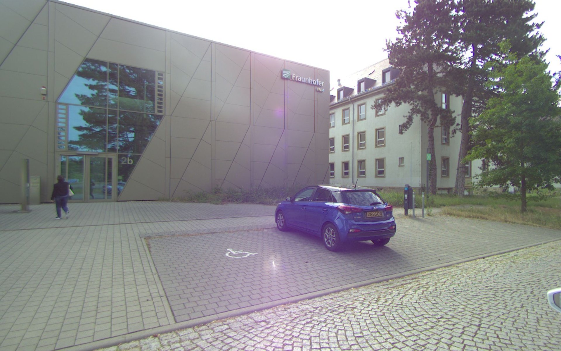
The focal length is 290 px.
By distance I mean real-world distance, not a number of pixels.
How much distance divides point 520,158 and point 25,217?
19970 millimetres

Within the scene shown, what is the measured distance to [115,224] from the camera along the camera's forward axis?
899 centimetres

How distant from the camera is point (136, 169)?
1637 cm

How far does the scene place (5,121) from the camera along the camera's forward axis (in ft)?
44.6

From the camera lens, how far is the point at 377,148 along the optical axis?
112 ft

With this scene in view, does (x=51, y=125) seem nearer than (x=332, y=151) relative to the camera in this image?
Yes

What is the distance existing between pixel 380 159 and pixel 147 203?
3288 centimetres

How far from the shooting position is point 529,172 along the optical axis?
503 inches

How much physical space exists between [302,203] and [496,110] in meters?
12.1

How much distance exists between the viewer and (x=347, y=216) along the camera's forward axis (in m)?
6.41

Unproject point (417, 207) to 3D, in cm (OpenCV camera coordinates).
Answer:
(726, 157, 1550)

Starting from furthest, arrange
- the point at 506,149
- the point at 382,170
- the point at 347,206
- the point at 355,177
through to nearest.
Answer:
the point at 355,177
the point at 382,170
the point at 506,149
the point at 347,206

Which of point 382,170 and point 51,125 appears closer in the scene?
point 51,125

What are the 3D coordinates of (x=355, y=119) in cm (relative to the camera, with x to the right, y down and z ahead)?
(936, -724, 3721)

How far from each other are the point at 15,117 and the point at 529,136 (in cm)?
2529

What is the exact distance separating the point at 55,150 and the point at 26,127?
1513mm

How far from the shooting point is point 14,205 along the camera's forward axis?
12460 millimetres

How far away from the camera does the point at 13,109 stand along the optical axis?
541 inches

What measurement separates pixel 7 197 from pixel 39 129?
3.40m

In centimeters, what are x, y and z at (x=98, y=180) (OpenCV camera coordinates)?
(-999, 16, 1558)

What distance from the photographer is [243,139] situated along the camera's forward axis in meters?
19.6

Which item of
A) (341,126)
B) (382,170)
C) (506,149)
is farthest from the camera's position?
(341,126)
